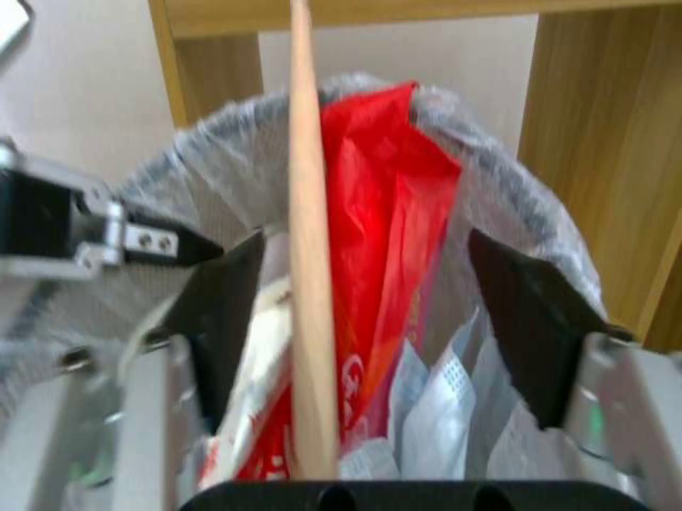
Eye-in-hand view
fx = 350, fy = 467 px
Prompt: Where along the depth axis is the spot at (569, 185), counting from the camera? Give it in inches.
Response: Its depth is about 23.7 in.

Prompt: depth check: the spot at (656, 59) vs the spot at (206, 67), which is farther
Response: I think the spot at (656, 59).

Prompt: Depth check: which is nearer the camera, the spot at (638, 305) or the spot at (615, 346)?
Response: The spot at (615, 346), by the look of it.

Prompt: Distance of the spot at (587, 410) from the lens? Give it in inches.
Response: Roughly 3.0 in.

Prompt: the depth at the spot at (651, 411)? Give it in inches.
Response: 2.4 in from the camera.

